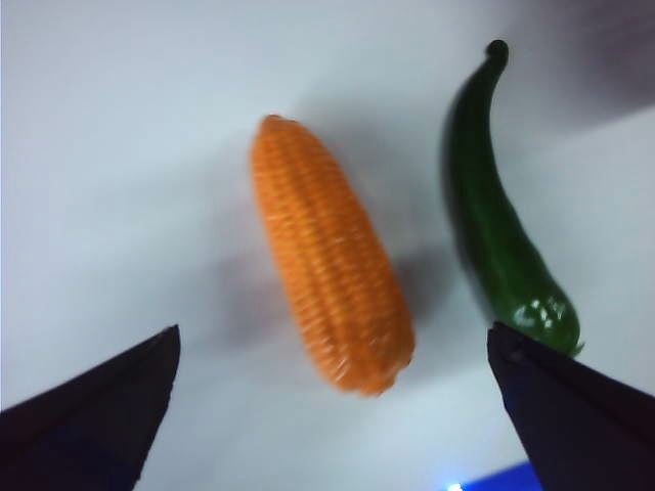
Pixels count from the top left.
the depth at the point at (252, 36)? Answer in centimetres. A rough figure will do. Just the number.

26

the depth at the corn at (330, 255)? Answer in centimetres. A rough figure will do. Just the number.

19

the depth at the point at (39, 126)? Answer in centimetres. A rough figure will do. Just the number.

26

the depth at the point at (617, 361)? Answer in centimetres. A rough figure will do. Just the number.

24

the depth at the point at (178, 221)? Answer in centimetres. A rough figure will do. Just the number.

25

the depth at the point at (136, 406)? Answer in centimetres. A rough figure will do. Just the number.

11

